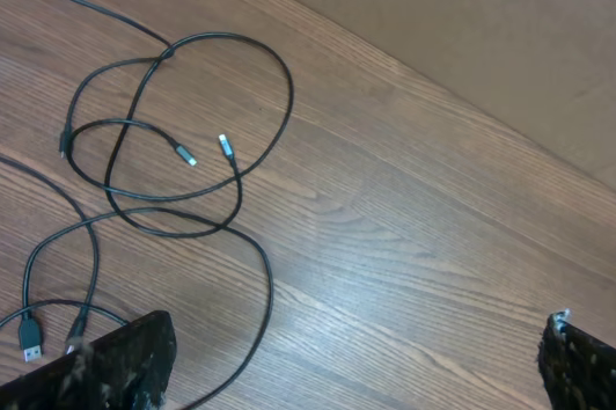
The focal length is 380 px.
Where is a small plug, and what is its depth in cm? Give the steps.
Position in the image: (30, 332)
Opposite edges: (30, 317), (30, 360)
Size in pixels = 360 - 317 = 43 px
Physical size ≈ 4.2 cm
Distance = focal length * physical size / size in pixels = 380 * 4.2 / 43 = 37.1 cm
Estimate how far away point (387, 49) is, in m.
0.58
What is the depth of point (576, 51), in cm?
45.9
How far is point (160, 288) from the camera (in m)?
0.42
